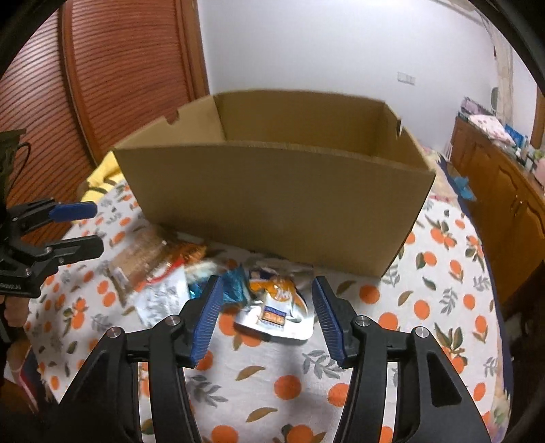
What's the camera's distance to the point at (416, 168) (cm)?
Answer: about 12 centimetres
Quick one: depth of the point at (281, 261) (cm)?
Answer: about 21 centimetres
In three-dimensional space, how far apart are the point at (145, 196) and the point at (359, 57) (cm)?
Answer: about 198 centimetres
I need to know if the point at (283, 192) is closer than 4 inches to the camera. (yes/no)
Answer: no
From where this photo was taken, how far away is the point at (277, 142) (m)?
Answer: about 0.36 metres
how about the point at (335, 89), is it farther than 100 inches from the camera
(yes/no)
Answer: no
